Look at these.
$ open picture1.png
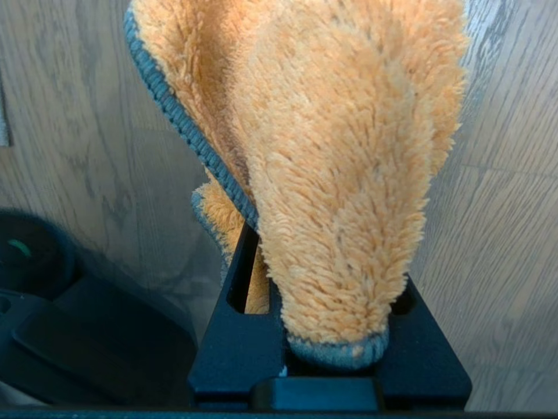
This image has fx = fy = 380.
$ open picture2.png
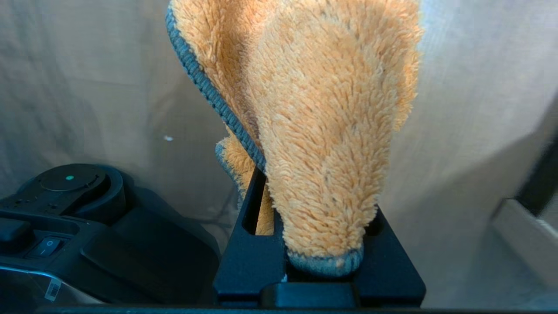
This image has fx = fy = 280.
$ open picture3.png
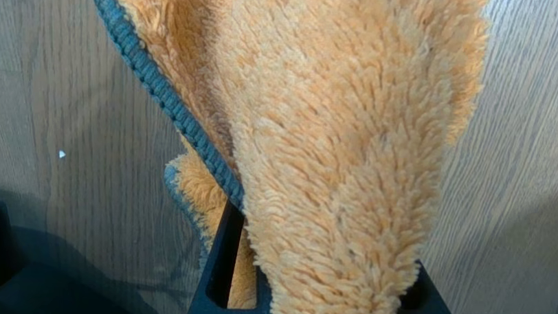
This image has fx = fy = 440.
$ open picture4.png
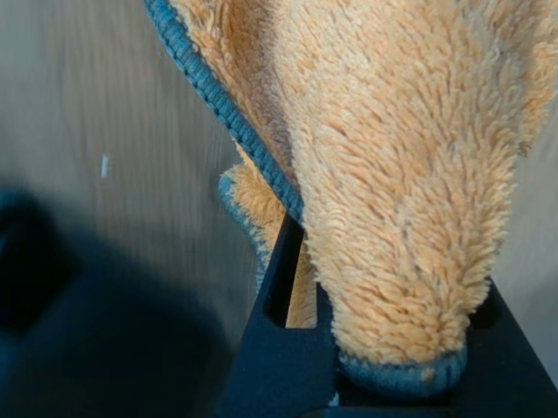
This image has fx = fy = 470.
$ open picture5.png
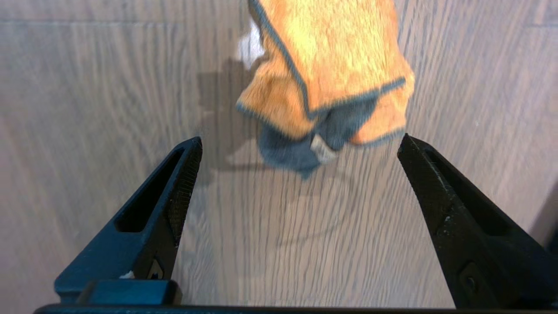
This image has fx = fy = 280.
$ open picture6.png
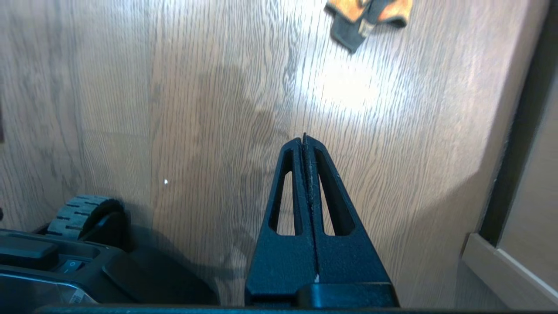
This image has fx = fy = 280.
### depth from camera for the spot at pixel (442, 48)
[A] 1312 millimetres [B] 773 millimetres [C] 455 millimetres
C

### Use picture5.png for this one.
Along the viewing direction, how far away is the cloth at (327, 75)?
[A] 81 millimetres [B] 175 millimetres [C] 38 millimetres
B

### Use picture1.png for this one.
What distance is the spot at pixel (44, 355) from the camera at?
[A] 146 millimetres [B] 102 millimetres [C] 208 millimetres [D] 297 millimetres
D

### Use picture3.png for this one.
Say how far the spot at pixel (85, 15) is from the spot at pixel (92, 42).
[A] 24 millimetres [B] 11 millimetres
A

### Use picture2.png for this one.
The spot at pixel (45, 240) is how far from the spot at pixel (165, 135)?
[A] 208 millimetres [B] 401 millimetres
A

